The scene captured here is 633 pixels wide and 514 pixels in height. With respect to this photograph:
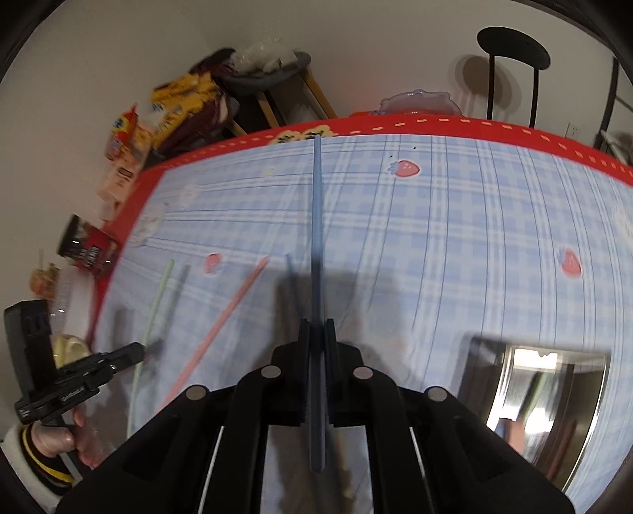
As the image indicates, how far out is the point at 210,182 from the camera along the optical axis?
33.8cm

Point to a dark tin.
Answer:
[85, 245]

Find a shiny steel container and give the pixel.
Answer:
[546, 399]

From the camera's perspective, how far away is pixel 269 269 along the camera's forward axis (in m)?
0.222

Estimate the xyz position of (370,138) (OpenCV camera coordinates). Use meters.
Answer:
(0.064, -0.144, 0.250)

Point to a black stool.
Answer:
(514, 44)

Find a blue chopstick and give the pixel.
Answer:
(317, 222)

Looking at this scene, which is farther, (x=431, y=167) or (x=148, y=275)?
(x=148, y=275)

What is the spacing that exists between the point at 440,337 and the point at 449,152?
182 millimetres

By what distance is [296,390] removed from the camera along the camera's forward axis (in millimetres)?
75

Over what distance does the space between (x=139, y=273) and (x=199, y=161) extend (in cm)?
22.9

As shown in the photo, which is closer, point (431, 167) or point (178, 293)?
point (431, 167)

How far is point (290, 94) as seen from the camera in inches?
35.79

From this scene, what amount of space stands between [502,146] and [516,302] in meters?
0.171

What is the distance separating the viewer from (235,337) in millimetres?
205

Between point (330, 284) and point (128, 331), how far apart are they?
0.319 m

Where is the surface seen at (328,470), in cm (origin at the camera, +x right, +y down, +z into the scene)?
(1.0, 15.1, 12.9)

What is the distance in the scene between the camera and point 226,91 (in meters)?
0.652

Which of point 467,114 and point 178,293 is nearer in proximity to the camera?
point 178,293

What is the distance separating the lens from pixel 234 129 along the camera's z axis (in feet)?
2.207

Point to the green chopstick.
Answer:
(158,297)

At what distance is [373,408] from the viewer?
62mm
